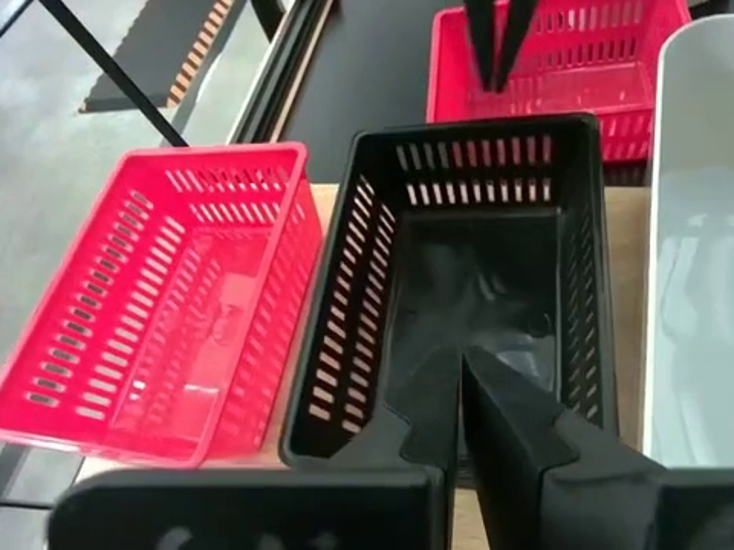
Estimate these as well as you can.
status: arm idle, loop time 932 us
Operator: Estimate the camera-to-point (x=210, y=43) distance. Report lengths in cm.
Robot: 211
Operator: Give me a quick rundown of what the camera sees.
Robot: A black slotted plastic basket sits in the middle, with a pinkish-red one to its left and another at the top right. A smooth white or pale grey container is along the right edge. Dark gripper fingers reach in from the bottom, and a grey floor shows at the upper left.
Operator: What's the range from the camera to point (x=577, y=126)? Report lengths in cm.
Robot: 21
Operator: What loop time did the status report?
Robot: 932 us
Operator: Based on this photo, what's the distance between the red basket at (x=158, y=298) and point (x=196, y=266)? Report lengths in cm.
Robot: 3
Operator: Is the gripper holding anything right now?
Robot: No, nothing visible in it.
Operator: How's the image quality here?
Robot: Well lit, slightly soft.
